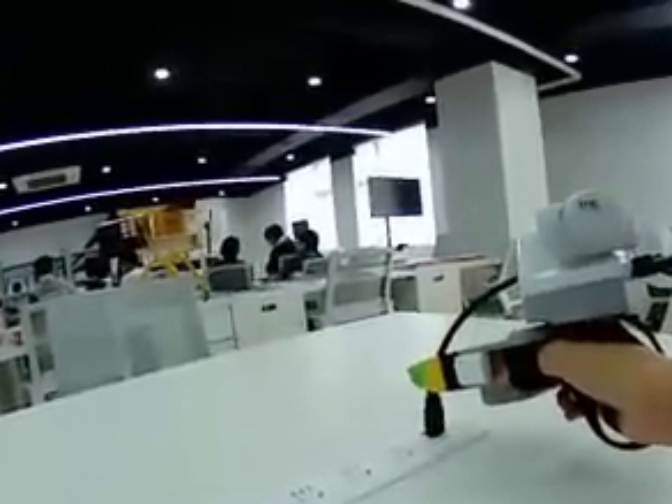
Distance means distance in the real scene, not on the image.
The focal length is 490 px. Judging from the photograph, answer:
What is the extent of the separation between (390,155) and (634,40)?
318.8 centimetres

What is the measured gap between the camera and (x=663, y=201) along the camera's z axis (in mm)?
3965

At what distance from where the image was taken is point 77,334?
3.772ft

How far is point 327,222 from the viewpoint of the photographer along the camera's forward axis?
5.922 m

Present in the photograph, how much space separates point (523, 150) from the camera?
410.7 centimetres

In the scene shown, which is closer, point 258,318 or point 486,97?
point 258,318

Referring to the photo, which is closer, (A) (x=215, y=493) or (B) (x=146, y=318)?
(A) (x=215, y=493)

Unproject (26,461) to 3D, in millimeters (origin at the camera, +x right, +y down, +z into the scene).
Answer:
(-351, 197, 417)

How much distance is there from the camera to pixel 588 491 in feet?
0.782

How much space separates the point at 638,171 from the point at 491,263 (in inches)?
85.64

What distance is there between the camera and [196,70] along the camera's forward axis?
4126 millimetres

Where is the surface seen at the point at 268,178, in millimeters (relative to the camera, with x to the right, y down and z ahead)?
(-892, -978, 6278)

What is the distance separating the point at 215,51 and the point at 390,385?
13.156 feet

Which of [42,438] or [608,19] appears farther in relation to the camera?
[608,19]

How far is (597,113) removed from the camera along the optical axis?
14.884 feet

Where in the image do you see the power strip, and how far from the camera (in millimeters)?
[300,493], 300 millimeters

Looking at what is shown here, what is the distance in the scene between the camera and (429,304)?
9.672 ft

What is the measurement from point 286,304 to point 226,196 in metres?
3.988
